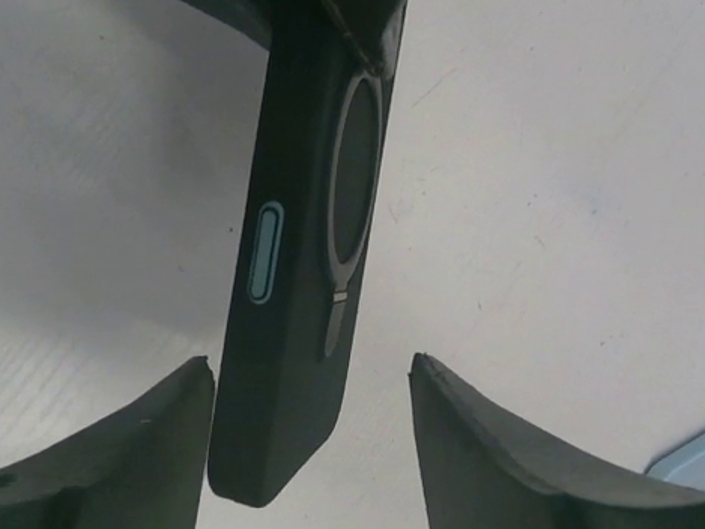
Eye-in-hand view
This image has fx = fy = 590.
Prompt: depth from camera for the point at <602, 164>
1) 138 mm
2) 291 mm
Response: 2

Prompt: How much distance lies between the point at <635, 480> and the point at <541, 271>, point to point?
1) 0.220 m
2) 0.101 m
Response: 1

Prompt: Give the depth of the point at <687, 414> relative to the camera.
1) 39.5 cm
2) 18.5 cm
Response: 1

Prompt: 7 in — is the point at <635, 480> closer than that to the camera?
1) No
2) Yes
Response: 2

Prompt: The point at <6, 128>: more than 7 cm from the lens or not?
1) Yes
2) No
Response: 1

